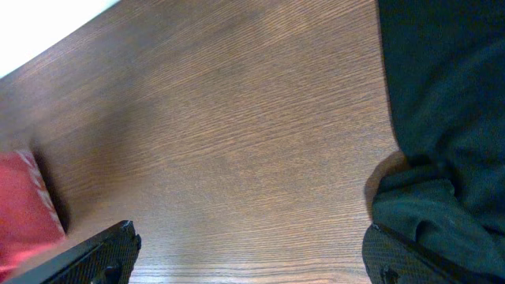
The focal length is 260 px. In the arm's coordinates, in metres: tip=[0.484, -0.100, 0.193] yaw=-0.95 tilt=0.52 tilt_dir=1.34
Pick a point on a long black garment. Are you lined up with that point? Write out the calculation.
Long black garment: pixel (439, 201)
Going straight down, the gripper lands at: (315, 165)
Gap right in the image ≈ 0.110 m
Gap up in the image ≈ -0.023 m
Image right, in the arm's axes = (cos(yaw), sin(yaw)) = (cos(-0.95), sin(-0.95)) = (0.582, -0.813)
Image up, in the arm's axes = (-sin(yaw), cos(yaw)) = (0.813, 0.582)
Move = gap right × image right + gap up × image up = 0.110 × (0.582, -0.813) + (-0.023) × (0.813, 0.582) = (0.045, -0.103) m
Goal = tip + move = (0.484, -0.100) + (0.045, -0.103) = (0.529, -0.203) m
Distance to move = √(0.045² + (-0.103)²) = 0.112 m
Lined up (within 0.02 m)? 0.112 ≥ 0.02, so no
